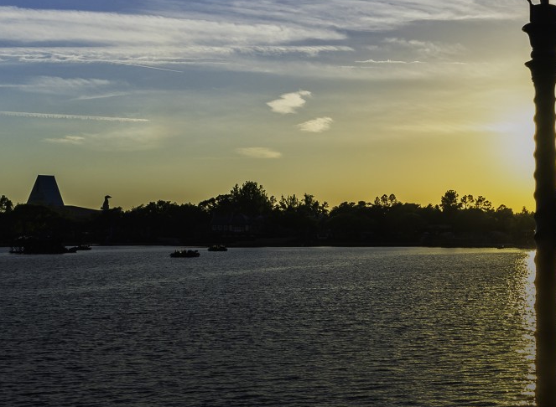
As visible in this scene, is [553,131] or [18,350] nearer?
[553,131]

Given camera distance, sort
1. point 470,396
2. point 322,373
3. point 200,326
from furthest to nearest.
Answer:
point 200,326 → point 322,373 → point 470,396

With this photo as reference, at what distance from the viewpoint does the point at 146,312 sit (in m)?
71.3

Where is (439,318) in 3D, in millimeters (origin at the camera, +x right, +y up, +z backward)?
(12504, -8884, -62789)

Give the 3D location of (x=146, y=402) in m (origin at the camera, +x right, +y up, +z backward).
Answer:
(-5.20, -7.86, -32.93)

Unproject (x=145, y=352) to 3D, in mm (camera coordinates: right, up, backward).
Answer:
(-7457, -8397, -46636)

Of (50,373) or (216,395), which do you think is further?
(50,373)

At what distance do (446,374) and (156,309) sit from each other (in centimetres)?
4091

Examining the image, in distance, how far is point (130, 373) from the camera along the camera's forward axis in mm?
40169

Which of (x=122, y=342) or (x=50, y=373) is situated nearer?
(x=50, y=373)

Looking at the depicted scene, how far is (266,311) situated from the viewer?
231 ft

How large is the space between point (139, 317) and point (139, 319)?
1417mm

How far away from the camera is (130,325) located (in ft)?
202

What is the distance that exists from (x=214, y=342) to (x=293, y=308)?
885 inches

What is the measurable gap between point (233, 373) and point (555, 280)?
33098 millimetres

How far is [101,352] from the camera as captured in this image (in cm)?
4721

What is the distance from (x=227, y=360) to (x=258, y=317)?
71.6 ft

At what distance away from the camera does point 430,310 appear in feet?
227

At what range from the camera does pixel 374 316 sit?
6455 centimetres

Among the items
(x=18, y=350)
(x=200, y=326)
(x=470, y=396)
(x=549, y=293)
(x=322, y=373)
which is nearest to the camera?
(x=549, y=293)

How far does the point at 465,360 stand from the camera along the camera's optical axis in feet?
138

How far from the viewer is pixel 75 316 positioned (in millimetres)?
69145

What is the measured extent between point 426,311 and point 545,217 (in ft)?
207
